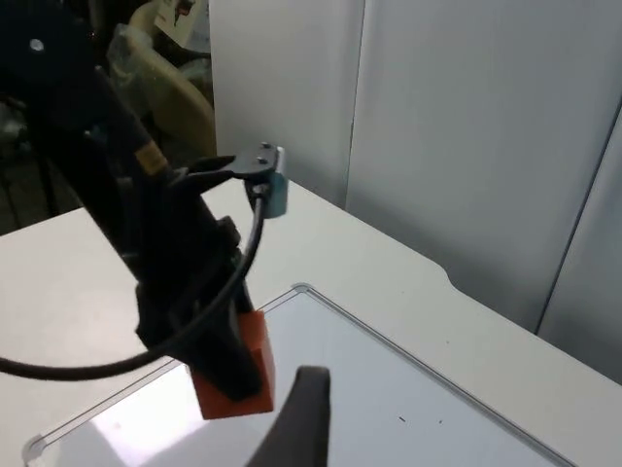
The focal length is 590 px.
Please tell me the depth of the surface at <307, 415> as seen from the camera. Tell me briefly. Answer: Close to 0.094 m.
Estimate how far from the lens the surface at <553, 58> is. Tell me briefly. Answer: 0.695 m or so.
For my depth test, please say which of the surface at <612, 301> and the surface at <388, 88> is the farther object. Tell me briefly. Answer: the surface at <388, 88>
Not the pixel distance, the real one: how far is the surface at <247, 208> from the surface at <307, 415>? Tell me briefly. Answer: 0.898 m
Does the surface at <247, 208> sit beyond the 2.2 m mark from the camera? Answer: no
